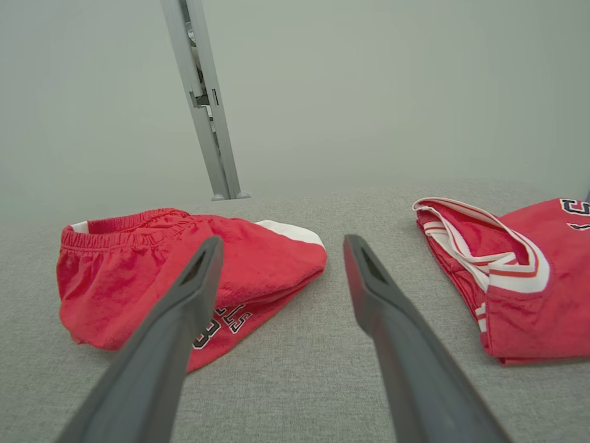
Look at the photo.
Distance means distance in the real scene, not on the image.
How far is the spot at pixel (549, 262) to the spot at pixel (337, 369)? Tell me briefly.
It comes to 7in.
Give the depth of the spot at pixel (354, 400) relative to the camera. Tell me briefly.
8in or so.
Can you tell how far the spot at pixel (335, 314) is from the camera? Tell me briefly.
About 10in.
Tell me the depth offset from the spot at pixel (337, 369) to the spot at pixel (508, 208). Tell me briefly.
7in farther.
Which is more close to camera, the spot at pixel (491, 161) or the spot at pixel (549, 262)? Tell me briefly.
That would be the spot at pixel (549, 262).
